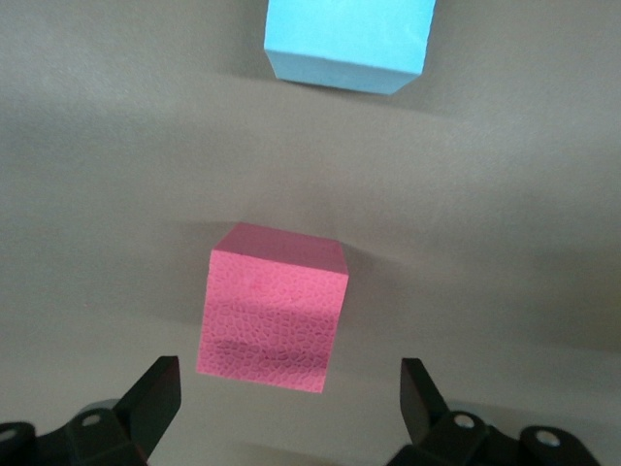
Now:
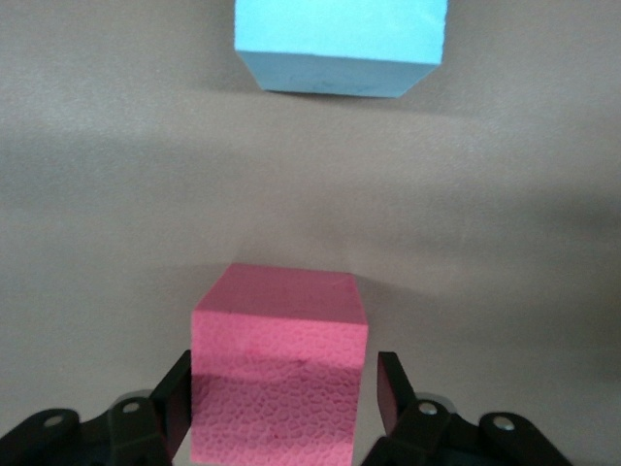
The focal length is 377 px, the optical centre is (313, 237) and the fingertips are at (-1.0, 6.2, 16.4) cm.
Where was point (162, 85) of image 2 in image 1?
[192, 67]
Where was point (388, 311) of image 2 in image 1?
[367, 273]
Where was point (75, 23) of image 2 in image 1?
[120, 7]
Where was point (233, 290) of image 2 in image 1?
[242, 240]
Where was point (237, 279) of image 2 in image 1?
[244, 233]
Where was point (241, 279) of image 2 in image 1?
[248, 233]
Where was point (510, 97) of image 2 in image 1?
[483, 102]
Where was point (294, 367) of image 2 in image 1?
[287, 303]
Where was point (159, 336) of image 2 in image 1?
[172, 283]
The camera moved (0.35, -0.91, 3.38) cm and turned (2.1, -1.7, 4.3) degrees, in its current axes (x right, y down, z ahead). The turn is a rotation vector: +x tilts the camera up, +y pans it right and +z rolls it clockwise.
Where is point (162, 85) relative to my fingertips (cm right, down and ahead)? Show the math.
Match in image 1: (192, 67)
Lens distortion: small
Corrected for the turn = (192, 67) rotated by (-2.1, 1.7, -4.3) degrees = (194, 94)
Shift in x = 194 − 162 = 32 px
Pixels from centre = 194 − 313 = -119 px
Depth = (focal length × move right − pixels from centre × move ahead) / shift = (377 × 0.35 − (-119) × 3.38) / 32 = (131.95 − (-402.22)) / 32 = 534.17 / 32 = 16.7 cm
Right of the camera = (x − centre x) × depth / focal length = (162 − 313) × 16.7 / 377 = -6.7 cm
Down from the camera = (y − centre y) × depth / focal length = (85 − 237) × 16.7 / 377 = -6.7 cm
Offset = (right, down, depth) − fingertips = (-6.7, -6.7, 16.7) − (-1.0, 6.2, 16.4) = (-5.7, -12.9, 0.3) cm
Between the fingers? no
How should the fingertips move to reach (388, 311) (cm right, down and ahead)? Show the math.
Match in image 1: (367, 273)
Lens distortion: small
Corrected for the turn = (367, 273) rotated by (-2.1, 1.7, -4.3) degrees = (382, 283)
Shift in y = 283 − 311 = -28 px
Pixels from centre = 283 − 237 = 46 px
Depth = (focal length × move down − pixels from centre × move ahead) / shift = (377 × (-0.91) − 46 × 3.38) / (-28) = (-343.07 − 155.48) / (-28) = -498.55 / (-28) = 17.8 cm
Right of the camera = (x − centre x) × depth / focal length = (388 − 313) × 17.8 / 377 = 3.5 cm
Down from the camera = (y − centre y) × depth / focal length = (311 − 237) × 17.8 / 377 = 3.5 cm
Offset = (right, down, depth) − fingertips = (3.5, 3.5, 17.8) − (-1.0, 6.2, 16.4) = (4.5, -2.7, 1.4) cm
Between the fingers? no
